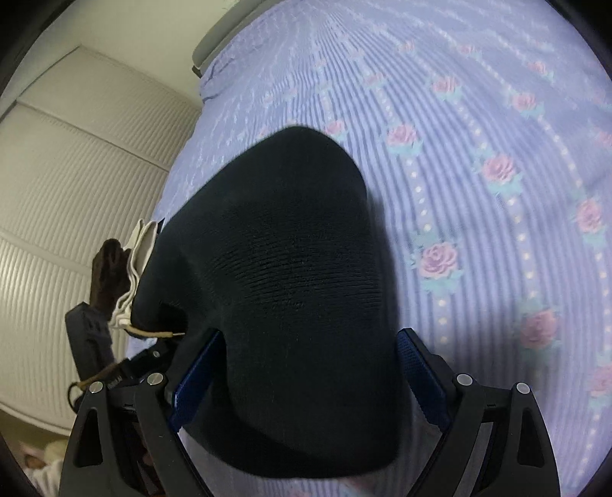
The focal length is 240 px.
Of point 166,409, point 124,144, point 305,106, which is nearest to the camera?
point 166,409

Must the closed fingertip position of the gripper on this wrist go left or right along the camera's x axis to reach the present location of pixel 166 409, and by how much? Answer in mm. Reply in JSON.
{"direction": "left", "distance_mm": 48}

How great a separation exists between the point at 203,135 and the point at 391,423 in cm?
71.2

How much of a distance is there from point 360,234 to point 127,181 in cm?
168.6

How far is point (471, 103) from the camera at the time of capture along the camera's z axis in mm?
98

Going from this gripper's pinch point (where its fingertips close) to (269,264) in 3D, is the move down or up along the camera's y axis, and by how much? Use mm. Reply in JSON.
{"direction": "up", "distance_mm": 36}

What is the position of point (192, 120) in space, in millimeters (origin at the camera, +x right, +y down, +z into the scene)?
(-1053, -1266, 1638)

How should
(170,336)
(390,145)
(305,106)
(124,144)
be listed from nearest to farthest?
1. (390,145)
2. (170,336)
3. (305,106)
4. (124,144)

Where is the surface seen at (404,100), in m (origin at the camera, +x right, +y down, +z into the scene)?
(0.069, -0.119, 0.133)

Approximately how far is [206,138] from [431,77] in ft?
1.77

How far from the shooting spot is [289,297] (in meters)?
0.09

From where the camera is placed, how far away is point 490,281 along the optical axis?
0.08 metres

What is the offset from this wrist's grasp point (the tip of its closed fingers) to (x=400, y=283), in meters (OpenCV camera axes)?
(0.044, -0.026, -0.016)

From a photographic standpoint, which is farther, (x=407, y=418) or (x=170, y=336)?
(x=170, y=336)

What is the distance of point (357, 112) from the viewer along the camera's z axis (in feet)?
0.52

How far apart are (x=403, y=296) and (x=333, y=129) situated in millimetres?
142

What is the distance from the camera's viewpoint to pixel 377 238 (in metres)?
0.13

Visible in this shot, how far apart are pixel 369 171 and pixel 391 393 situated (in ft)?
0.42

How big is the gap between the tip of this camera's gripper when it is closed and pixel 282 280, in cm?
5.2

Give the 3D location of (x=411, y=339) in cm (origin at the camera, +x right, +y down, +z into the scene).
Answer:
(4.3, 3.3, 9.1)

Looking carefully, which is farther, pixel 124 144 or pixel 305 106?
pixel 124 144

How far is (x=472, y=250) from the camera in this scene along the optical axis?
0.09 meters

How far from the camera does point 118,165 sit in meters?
1.08

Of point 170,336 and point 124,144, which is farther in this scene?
point 124,144

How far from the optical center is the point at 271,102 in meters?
0.28

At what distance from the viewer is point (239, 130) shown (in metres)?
0.33

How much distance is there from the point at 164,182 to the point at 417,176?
1741 mm
